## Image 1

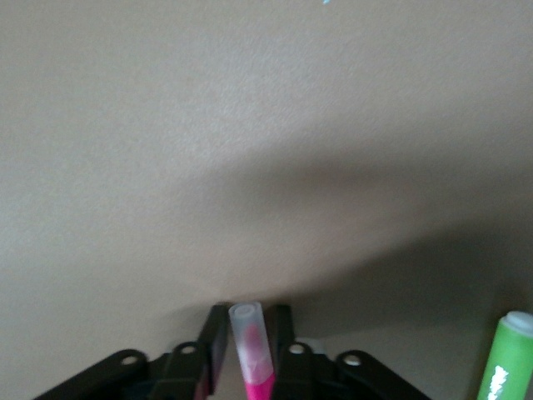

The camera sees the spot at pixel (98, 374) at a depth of 102 mm.
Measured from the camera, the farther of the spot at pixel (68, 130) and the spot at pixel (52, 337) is the spot at pixel (52, 337).
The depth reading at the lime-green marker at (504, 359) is 140 mm.
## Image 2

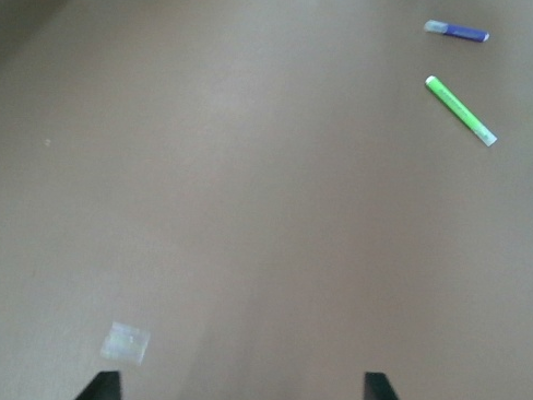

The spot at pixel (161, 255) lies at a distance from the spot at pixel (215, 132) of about 144 mm.
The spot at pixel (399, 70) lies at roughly 579 mm from the camera.
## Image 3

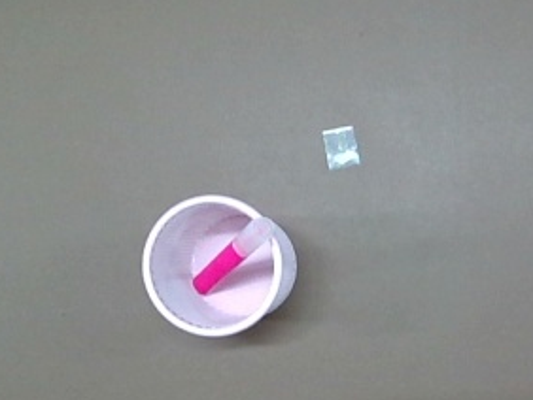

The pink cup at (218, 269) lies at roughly 544 mm from the camera.
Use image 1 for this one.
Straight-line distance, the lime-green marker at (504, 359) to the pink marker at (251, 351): 111 mm.
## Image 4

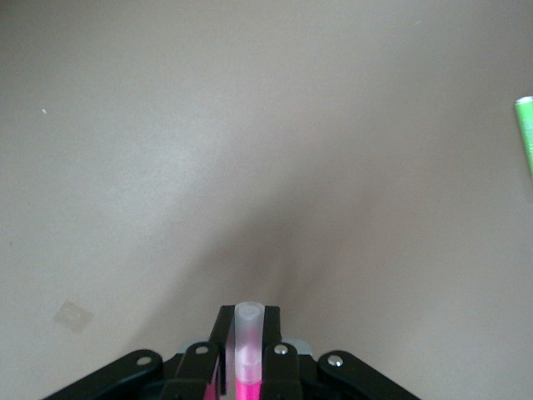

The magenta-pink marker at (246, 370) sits 156 mm from the camera.
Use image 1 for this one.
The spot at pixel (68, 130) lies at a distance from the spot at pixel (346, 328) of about 156 mm.
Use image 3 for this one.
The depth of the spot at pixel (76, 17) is 598 mm.
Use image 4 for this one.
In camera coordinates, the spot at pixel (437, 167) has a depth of 346 mm.
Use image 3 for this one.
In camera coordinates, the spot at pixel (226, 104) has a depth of 576 mm.
